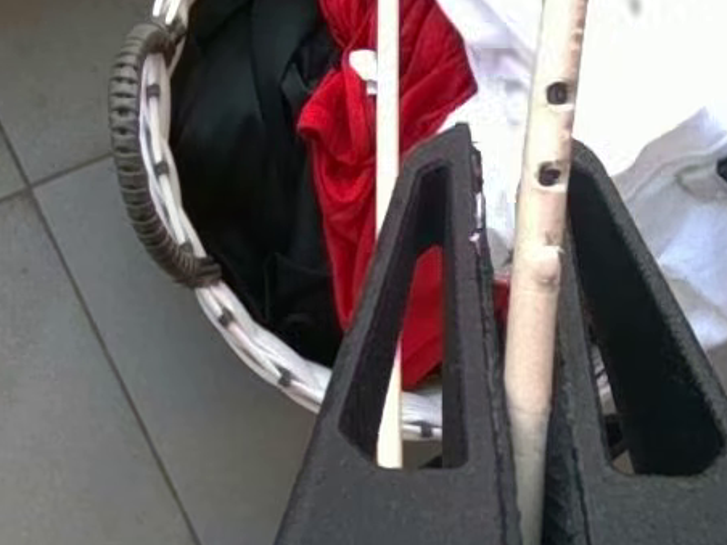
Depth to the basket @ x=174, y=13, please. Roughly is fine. Approximately 54 centimetres.
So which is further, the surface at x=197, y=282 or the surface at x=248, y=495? The surface at x=248, y=495.
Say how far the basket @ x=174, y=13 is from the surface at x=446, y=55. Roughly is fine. Approximately 15 centimetres.
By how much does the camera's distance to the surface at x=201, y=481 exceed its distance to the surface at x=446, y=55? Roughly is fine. Approximately 31 centimetres.
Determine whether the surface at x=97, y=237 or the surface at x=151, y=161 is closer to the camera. The surface at x=151, y=161.
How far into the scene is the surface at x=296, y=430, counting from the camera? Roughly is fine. Approximately 91 centimetres.
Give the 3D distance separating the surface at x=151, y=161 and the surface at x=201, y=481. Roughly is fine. Approximately 41 centimetres.
